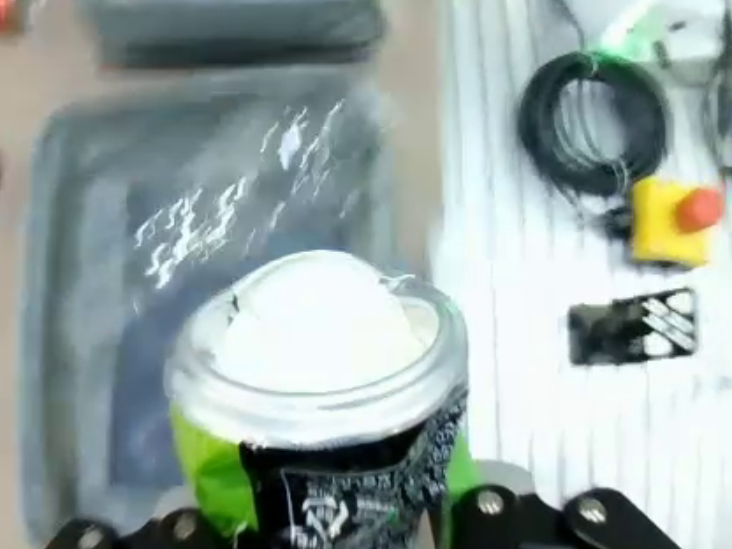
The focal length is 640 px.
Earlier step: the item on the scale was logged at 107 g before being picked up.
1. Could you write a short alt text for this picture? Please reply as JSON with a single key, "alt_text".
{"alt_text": "A blurry view from above of a gripper holding a container with a green and black label, beside a grey bin and a white ridged surface with a coiled cable and a red-and-yellow button box."}
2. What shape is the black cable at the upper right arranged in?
It is wound into a round, ring-like coil.
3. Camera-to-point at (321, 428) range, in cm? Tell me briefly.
It's about 9.8 cm away.
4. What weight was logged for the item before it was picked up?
107 g
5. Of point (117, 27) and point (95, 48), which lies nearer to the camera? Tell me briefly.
Point (117, 27), by the look of it.
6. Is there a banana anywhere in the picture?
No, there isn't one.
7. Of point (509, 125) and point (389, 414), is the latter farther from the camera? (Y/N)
N.
